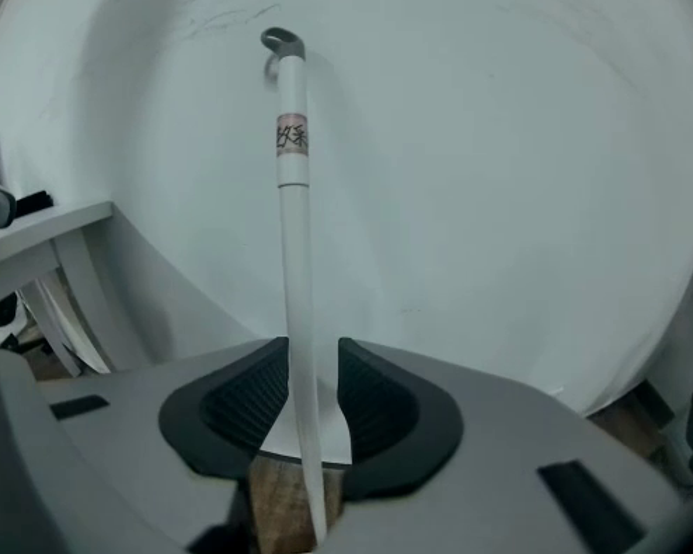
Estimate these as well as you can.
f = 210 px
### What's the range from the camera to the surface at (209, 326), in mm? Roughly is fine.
260 mm.

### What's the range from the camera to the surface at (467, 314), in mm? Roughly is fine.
228 mm.

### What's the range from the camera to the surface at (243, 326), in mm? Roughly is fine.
253 mm.

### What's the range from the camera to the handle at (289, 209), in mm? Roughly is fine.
121 mm.

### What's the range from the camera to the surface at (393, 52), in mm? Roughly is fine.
110 mm.

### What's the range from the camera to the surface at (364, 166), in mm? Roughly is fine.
157 mm.

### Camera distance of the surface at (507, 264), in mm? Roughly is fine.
197 mm.

